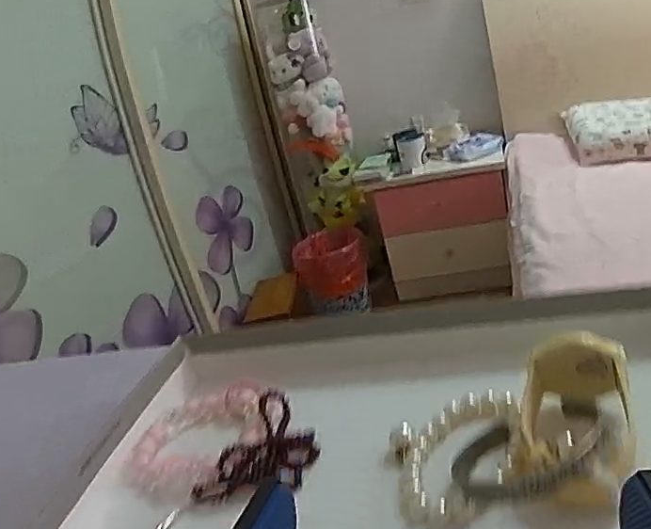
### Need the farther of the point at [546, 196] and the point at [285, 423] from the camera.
The point at [546, 196]

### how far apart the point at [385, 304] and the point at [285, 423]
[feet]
5.9 feet

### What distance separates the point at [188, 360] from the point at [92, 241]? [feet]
3.5 feet

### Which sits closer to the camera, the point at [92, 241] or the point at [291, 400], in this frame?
The point at [291, 400]

